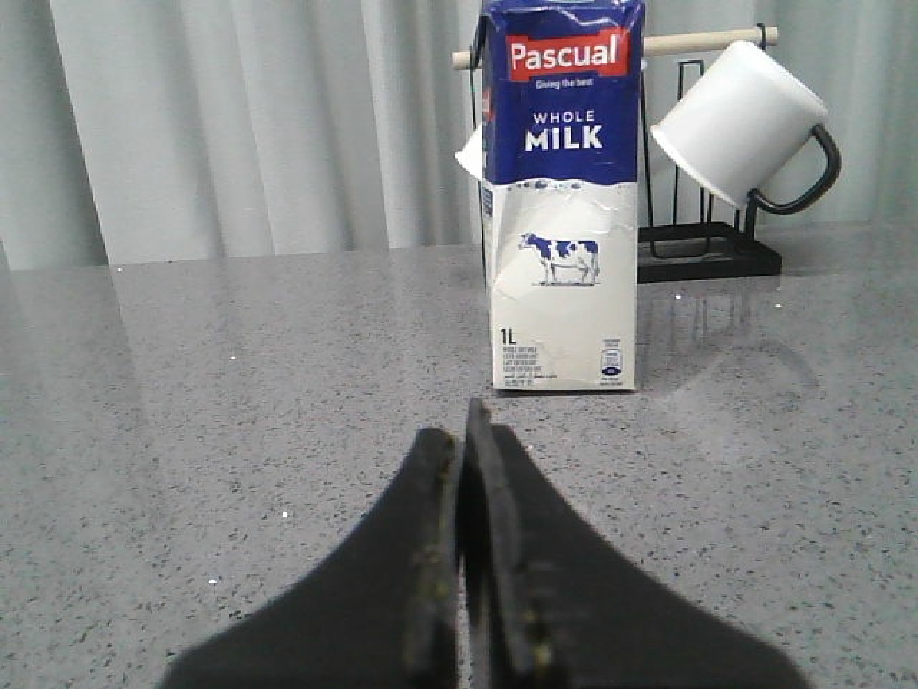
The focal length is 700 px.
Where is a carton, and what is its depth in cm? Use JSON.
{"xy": [560, 61], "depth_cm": 31.7}
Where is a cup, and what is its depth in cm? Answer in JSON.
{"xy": [748, 115], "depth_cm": 47.6}
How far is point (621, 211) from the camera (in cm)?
33.3
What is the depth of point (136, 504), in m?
0.31
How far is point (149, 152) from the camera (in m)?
0.69
